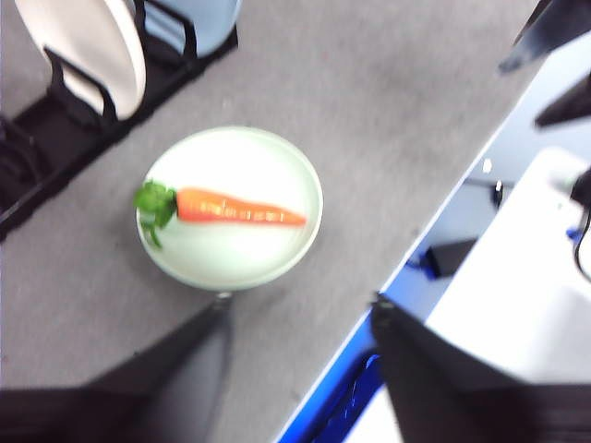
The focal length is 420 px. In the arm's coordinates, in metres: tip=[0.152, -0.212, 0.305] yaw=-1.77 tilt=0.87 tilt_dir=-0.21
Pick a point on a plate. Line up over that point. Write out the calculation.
Plate: at (247, 163)
Going straight down, the gripper lands at: (297, 407)
Gap right in the picture ≈ -0.061 m
Gap up in the picture ≈ 0.267 m
Picture right, in the arm's axes = (cos(yaw), sin(yaw)) = (cos(-1.77), sin(-1.77)) = (-0.198, -0.980)
Picture up, in the arm's axes = (-sin(yaw), cos(yaw)) = (0.980, -0.198)
Move = gap right × picture right + gap up × picture up = -0.061 × (-0.198, -0.980) + 0.267 × (0.980, -0.198) = (0.274, 0.007) m
Target = tip + move = (0.152, -0.212) + (0.274, 0.007) = (0.426, -0.205) m
Length of the move = √(0.274² + 0.007²) = 0.274 m
Lined up to begin with (within 0.02 m)? 0.274 ≥ 0.02, so no
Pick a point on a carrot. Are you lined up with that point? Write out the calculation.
Carrot: at (196, 205)
Going straight down, the gripper lands at: (297, 407)
Gap right in the picture ≈ -0.111 m
Gap up in the picture ≈ 0.199 m
Picture right, in the arm's axes = (cos(yaw), sin(yaw)) = (cos(-1.77), sin(-1.77)) = (-0.198, -0.980)
Picture up, in the arm's axes = (-sin(yaw), cos(yaw)) = (0.980, -0.198)
Move = gap right × picture right + gap up × picture up = -0.111 × (-0.198, -0.980) + 0.199 × (0.980, -0.198) = (0.217, 0.069) m
Target = tip + move = (0.152, -0.212) + (0.217, 0.069) = (0.369, -0.143) m
Length of the move = √(0.217² + 0.069²) = 0.228 m
Lined up (within 0.02 m)? 0.228 ≥ 0.02, so no
